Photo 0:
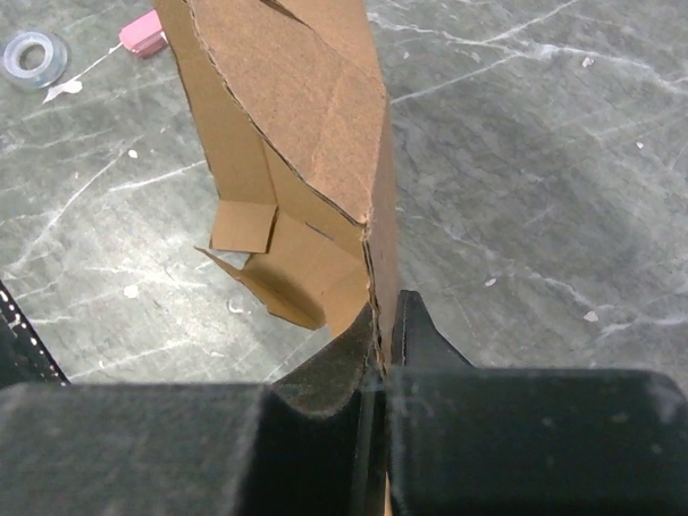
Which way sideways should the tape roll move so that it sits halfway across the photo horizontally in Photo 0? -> Right.
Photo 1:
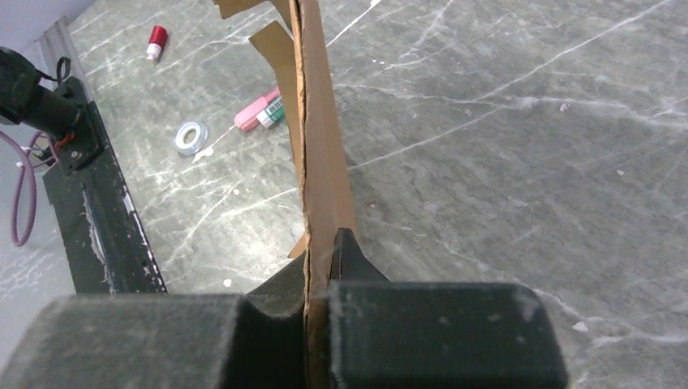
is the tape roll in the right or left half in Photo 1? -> Left.
